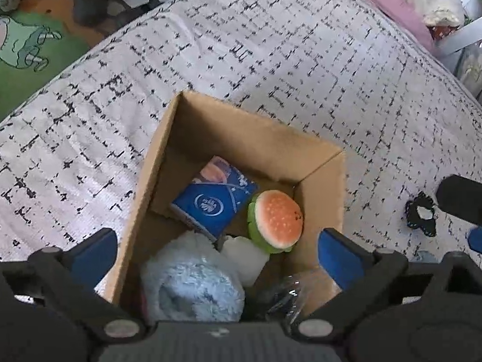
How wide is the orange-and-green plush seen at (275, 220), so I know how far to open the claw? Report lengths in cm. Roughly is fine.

Approximately 5cm.

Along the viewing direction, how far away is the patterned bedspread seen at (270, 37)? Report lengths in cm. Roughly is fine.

47cm from the camera.

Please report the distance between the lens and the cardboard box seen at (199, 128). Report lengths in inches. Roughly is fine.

The camera is 12in from the cardboard box seen at (199, 128).

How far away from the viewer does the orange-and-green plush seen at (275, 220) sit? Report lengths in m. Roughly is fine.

I'd estimate 0.29m.

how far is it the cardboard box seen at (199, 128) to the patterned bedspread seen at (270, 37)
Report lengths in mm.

Close to 251mm.

